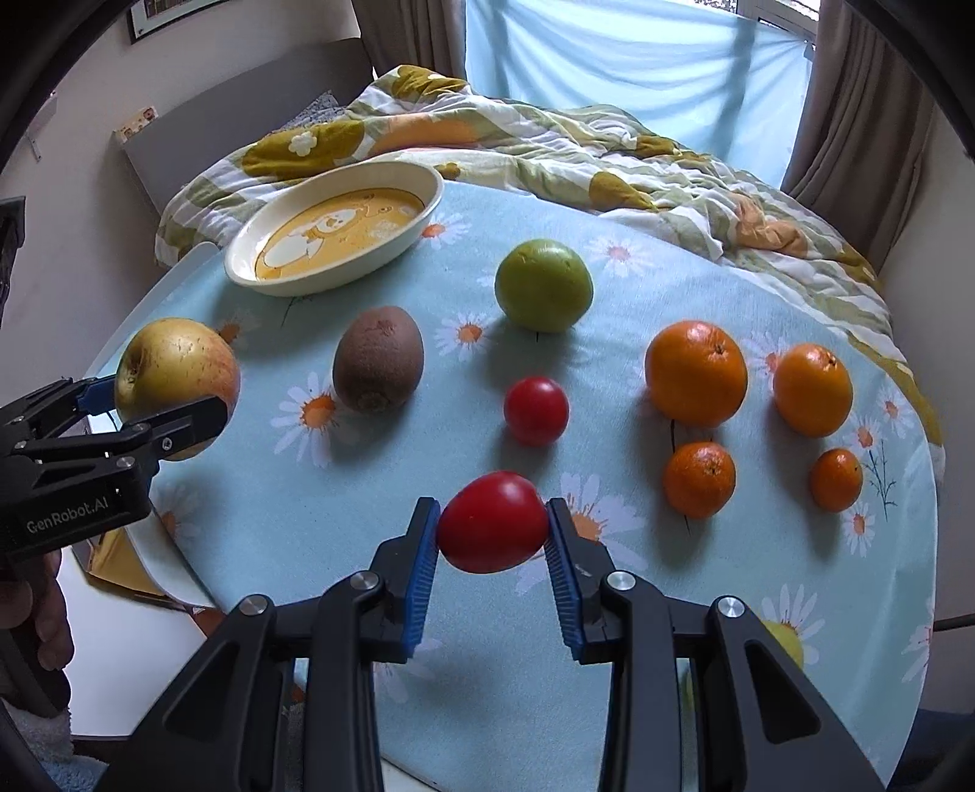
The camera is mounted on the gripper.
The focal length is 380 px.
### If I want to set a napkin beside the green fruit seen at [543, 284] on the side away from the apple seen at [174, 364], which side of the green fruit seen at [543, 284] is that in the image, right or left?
right

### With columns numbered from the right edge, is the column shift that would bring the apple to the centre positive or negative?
negative

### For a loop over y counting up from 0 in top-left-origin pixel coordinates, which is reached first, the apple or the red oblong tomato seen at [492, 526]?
the apple

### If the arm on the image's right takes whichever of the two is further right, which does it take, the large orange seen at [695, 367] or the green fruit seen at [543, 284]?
the large orange

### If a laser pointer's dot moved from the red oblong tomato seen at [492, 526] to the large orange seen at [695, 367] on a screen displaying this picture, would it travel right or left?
right

